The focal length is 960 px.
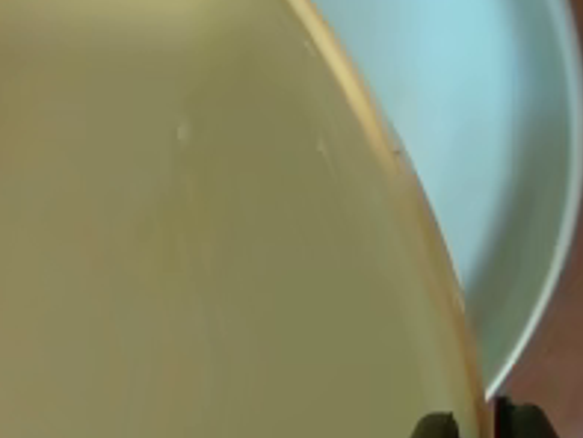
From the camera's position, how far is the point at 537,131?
8.61 inches

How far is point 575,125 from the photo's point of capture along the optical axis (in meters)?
0.217

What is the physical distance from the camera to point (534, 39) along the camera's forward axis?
0.219m

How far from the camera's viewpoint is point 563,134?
8.56 inches

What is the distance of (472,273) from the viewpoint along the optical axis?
219 millimetres

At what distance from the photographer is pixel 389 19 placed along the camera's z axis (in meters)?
0.224
